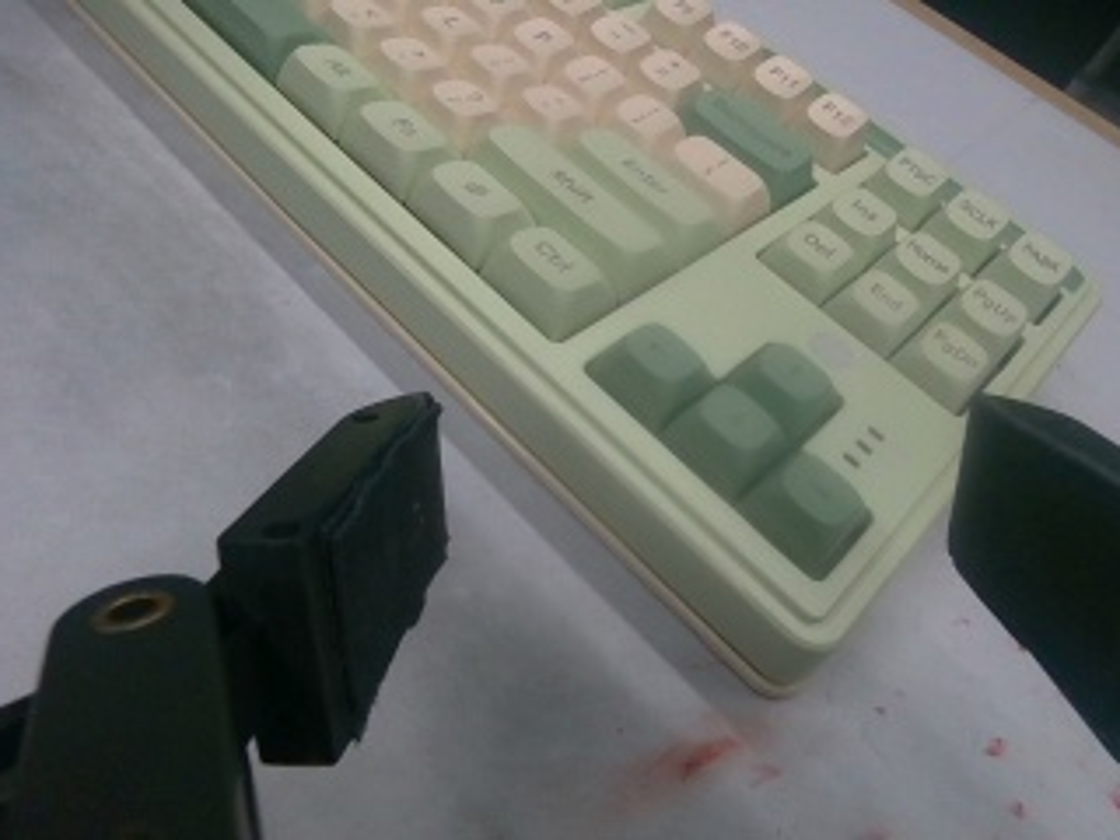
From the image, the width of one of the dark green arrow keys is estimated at 1.6 centimeters.
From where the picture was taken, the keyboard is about 12.8 centimeters away.
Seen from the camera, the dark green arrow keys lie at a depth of 13.6 centimeters.
